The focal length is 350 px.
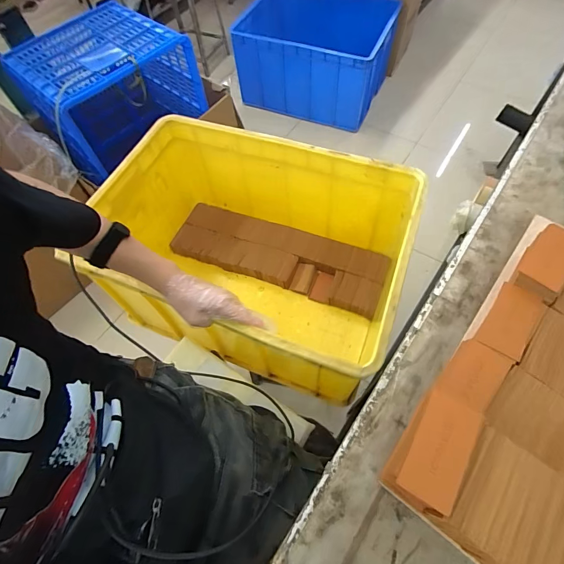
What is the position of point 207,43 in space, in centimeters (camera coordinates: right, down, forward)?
(-44.5, -141.3, 206.7)

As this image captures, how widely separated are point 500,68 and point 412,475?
2092mm

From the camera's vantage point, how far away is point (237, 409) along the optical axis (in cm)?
54.5

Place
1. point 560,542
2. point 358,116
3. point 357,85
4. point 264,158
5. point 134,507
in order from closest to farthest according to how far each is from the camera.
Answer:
point 560,542 < point 134,507 < point 264,158 < point 357,85 < point 358,116

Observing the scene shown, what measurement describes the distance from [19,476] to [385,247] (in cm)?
78.5

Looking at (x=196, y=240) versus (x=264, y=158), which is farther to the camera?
(x=196, y=240)

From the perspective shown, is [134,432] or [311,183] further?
[311,183]

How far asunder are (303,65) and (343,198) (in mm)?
1149

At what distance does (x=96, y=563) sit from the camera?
338 mm

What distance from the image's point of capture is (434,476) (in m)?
0.263

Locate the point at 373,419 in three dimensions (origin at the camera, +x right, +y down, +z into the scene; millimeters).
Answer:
(96, 145, 367)

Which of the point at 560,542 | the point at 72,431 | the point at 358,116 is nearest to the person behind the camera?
the point at 560,542

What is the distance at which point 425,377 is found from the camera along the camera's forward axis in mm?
383

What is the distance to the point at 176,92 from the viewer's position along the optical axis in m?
1.366

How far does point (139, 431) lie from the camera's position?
40.0 centimetres

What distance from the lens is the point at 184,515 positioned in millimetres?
394

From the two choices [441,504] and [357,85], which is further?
[357,85]

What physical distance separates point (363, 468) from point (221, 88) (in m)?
1.418

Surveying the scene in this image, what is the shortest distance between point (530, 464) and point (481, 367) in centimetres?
9.3

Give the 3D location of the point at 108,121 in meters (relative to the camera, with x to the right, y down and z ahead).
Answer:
(-0.708, -0.653, 1.419)

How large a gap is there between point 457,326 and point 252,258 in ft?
1.846

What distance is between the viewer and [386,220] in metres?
0.779

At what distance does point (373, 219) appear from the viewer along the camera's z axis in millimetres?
792
